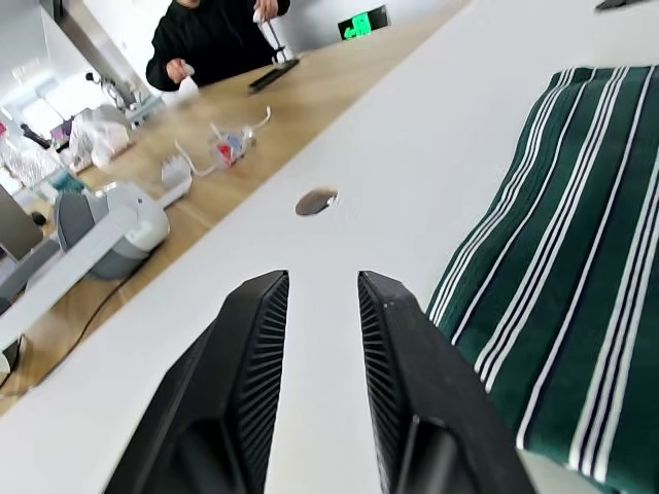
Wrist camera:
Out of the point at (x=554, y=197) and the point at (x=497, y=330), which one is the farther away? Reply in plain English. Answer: The point at (x=554, y=197), I'd say.
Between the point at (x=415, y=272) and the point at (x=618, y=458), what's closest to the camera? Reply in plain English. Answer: the point at (x=618, y=458)
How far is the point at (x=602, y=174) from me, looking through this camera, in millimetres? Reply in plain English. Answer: Estimated at 199mm.
